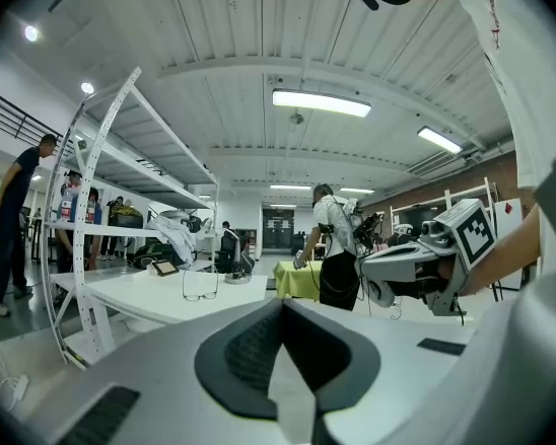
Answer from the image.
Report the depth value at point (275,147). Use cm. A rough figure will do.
311 cm, roughly.
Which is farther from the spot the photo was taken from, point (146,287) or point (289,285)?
Farther: point (289,285)
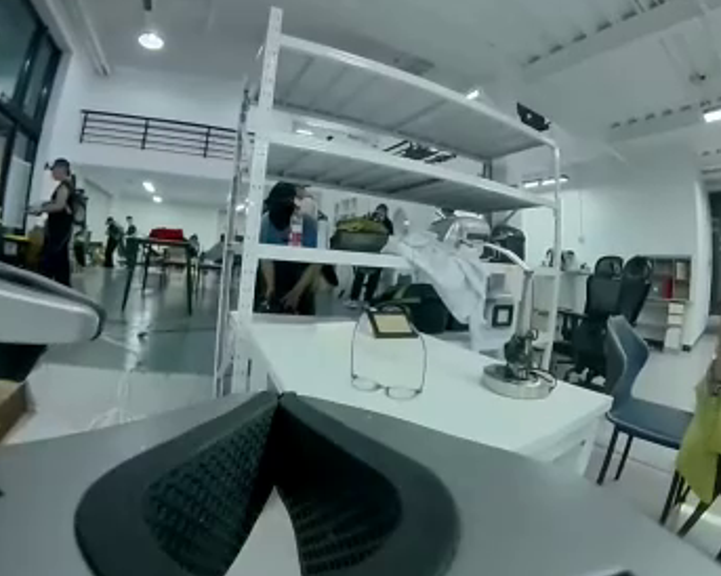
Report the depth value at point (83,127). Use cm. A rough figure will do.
446 cm, roughly.
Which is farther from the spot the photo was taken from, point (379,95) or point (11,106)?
Farther: point (11,106)
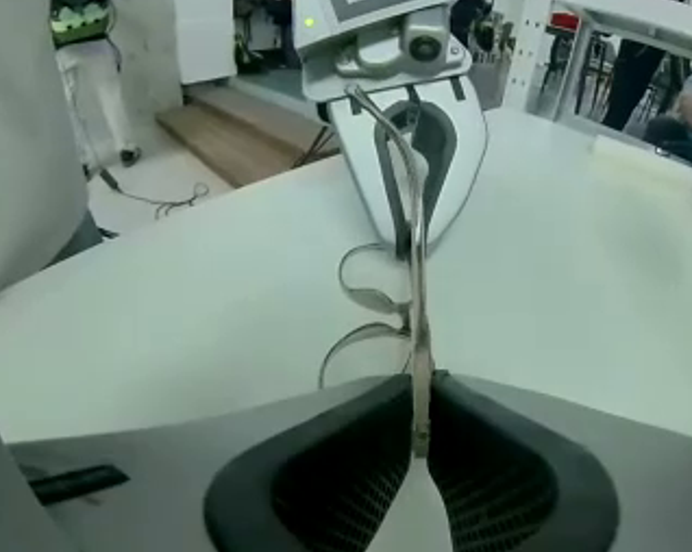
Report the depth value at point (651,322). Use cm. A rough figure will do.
16 cm, roughly.
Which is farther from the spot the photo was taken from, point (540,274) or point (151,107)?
Farther: point (151,107)
